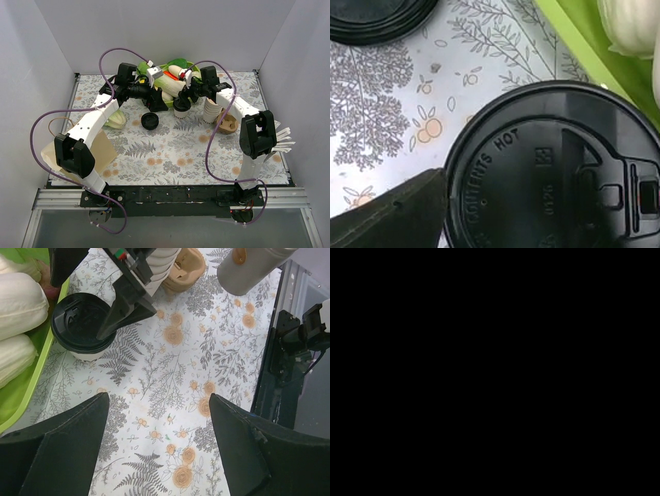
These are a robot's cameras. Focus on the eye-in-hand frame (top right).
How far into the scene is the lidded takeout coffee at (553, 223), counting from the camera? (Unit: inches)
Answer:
6.7 inches.
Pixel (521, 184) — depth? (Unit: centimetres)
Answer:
17.3 centimetres.
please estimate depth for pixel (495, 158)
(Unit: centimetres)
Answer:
17.5 centimetres.
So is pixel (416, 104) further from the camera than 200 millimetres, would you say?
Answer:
Yes.
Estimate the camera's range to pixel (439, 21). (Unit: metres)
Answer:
0.307 metres.
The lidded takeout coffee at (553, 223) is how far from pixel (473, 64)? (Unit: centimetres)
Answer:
15.3 centimetres.
